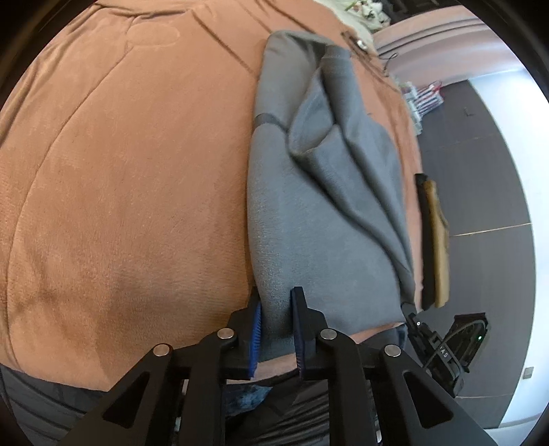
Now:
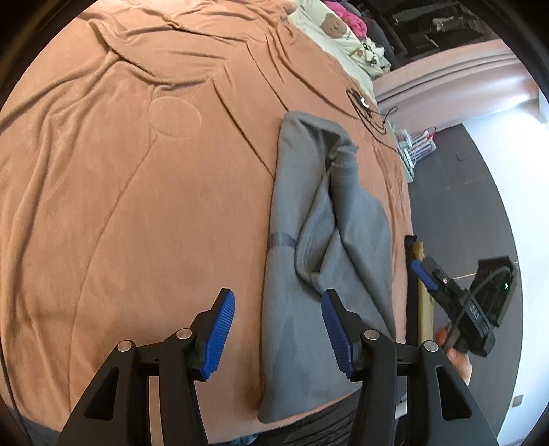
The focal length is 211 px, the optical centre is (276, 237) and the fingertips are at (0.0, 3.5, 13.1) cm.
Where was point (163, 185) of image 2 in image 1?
[135, 78]
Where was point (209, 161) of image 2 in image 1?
[185, 61]
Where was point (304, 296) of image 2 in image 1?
[300, 180]
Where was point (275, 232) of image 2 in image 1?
[261, 114]
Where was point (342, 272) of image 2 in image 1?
[347, 169]
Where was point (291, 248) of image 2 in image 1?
[281, 131]
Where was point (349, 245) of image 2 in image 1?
[353, 143]
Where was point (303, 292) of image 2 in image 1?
[298, 176]
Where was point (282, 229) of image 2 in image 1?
[269, 112]
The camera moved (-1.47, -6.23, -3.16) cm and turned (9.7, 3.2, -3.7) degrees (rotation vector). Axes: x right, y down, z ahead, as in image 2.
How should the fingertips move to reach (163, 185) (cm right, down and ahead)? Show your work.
In image 1: (135, 78)
Lens distortion: too large to triangulate
Depth by eye ≈ 13.2 cm
Right of the camera ≈ -8.1 cm
Down from the camera ≈ -3.8 cm
From the fingertips = (right, down, depth) - fingertips = (-8.1, -3.8, 13.2) - (0.0, 3.5, 13.1) = (-8.1, -7.3, 0.1) cm
Between the fingers? no
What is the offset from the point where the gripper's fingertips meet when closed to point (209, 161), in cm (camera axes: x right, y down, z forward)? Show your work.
In image 1: (185, 61)
Lens distortion: too large to triangulate
Depth by eye ≈ 16.4 cm
Right of the camera ≈ -5.7 cm
Down from the camera ≈ -6.5 cm
From the fingertips = (right, down, depth) - fingertips = (-5.7, -6.5, 16.4) - (0.0, 3.5, 13.1) = (-5.7, -10.0, 3.3) cm
Between the fingers? no
